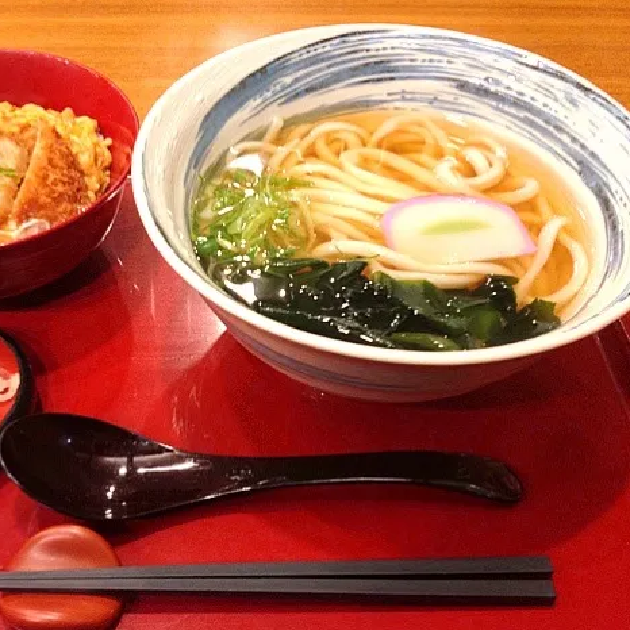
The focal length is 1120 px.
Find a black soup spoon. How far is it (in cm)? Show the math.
Position in the image: (184, 479)
Opposite edges: (2, 463), (517, 479)
Size in pixels = sqrt((517 - 2)**2 + (479 - 463)**2) = 515 px
Actual size ~ 18.0 cm
Distance from the camera = focal length * actual size / size in pixels = 1120 * 18.0 / 515 = 39.1 cm
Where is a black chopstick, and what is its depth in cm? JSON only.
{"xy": [288, 587], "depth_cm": 36.2}
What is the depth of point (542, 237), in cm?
43.9
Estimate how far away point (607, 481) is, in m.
0.395
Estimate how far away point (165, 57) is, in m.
0.626
